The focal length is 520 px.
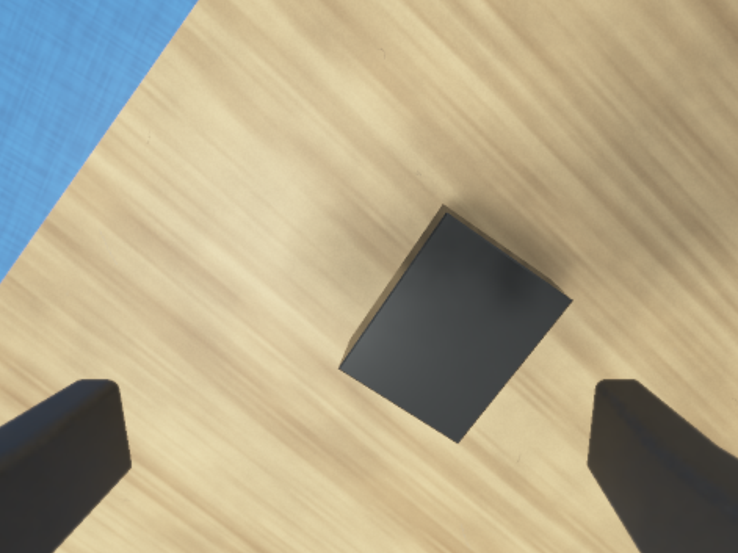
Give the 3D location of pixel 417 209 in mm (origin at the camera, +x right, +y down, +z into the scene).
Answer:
(19, -25, 194)

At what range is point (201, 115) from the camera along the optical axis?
196mm

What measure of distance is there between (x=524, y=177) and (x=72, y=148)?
0.167 m

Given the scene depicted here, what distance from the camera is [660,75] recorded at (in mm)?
176

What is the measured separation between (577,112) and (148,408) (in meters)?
0.207

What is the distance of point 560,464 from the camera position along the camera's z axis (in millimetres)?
211

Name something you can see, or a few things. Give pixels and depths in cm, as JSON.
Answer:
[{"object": "block", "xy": [453, 326], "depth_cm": 16.8}]

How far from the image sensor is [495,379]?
171 mm

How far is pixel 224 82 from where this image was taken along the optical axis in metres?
0.192

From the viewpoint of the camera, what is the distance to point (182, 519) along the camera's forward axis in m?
0.235

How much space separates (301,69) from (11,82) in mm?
105

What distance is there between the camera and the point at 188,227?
0.674 feet

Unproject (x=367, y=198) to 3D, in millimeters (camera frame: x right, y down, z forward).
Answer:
(0, -29, 195)

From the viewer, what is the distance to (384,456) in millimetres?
218
